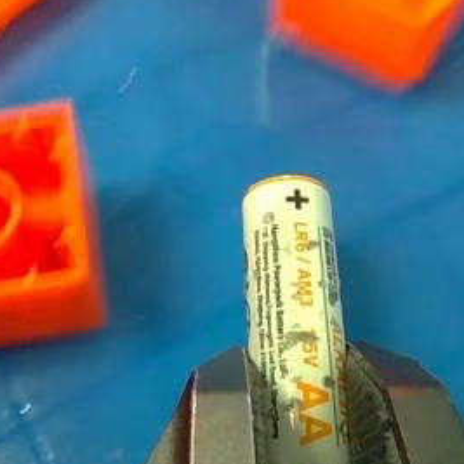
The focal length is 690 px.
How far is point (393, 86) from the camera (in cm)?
14.0
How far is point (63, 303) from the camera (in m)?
0.112
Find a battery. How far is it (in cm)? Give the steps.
Pixel: (294, 304)
Endpoints: (248, 341), (344, 336)
Apparent size = √((344 - 248)² + (341 - 336)²) = 96 px
Actual size ≈ 1.4 cm
Distance from the camera = focal length · actual size / apparent size = 690 · 1.4 / 96 = 10.1 cm
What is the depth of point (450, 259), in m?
0.125
